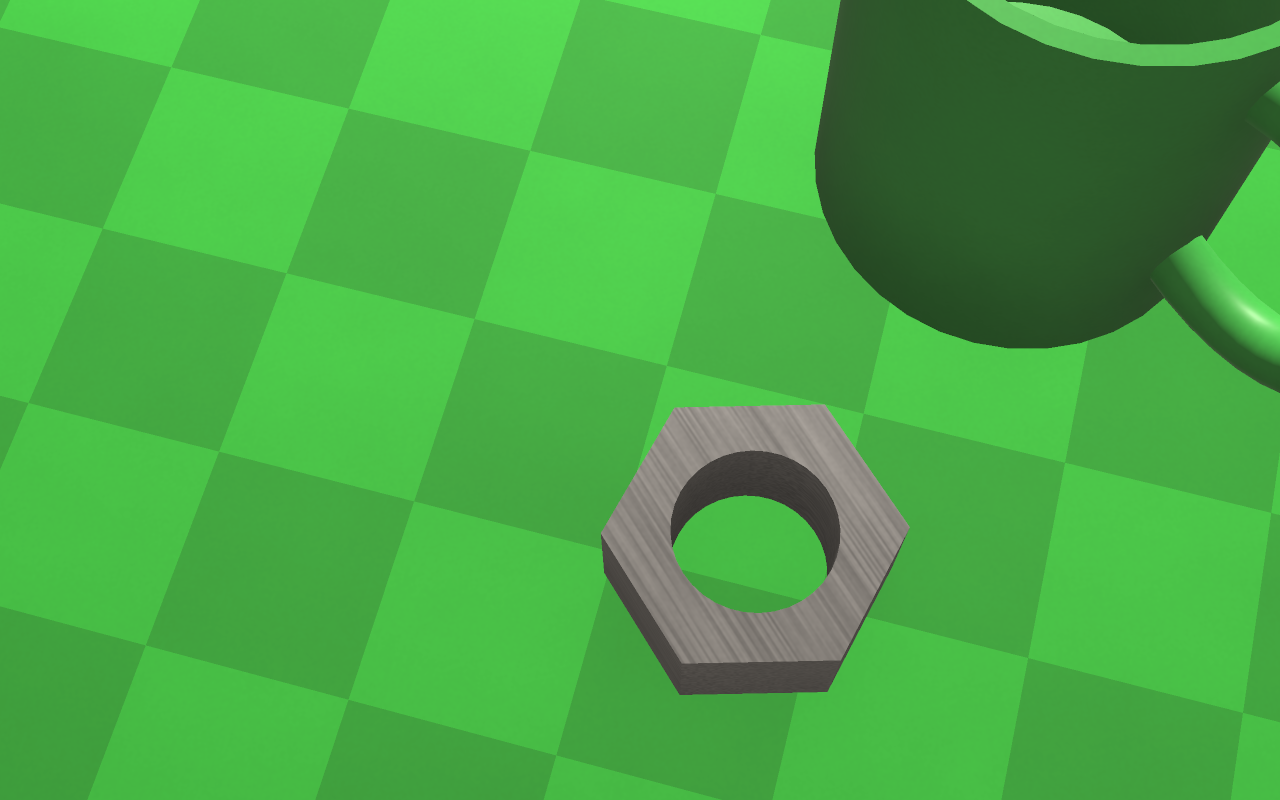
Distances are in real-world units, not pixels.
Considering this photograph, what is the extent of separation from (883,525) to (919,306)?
0.046 m

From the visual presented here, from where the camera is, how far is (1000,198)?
24.5 centimetres

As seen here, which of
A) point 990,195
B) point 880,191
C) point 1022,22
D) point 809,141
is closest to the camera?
point 1022,22

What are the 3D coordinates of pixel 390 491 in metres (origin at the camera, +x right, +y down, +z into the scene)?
(-0.039, 0.014, 0.278)

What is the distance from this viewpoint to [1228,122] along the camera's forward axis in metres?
0.226

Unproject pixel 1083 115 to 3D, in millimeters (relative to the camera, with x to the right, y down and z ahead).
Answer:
(55, -36, 221)

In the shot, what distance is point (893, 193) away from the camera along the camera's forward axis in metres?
0.262

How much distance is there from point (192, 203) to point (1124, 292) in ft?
0.501

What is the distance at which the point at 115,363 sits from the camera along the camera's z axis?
0.287 metres

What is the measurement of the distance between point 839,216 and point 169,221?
0.111 metres

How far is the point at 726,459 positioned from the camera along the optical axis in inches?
10.25

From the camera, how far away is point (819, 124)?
29.2cm

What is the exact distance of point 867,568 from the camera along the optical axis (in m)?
0.252

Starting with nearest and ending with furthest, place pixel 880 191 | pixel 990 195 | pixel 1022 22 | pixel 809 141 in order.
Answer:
pixel 1022 22, pixel 990 195, pixel 880 191, pixel 809 141

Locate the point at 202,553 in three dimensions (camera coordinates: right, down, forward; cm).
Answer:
(-6.8, 2.4, 27.5)

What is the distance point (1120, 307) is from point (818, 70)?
68mm

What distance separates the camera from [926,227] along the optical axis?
0.262 meters

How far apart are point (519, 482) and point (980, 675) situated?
0.077m

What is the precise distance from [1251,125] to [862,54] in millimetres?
53

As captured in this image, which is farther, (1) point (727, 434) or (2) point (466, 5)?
(2) point (466, 5)

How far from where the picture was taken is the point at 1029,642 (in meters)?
0.269

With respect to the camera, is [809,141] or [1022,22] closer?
[1022,22]

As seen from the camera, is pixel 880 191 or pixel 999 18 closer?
pixel 999 18
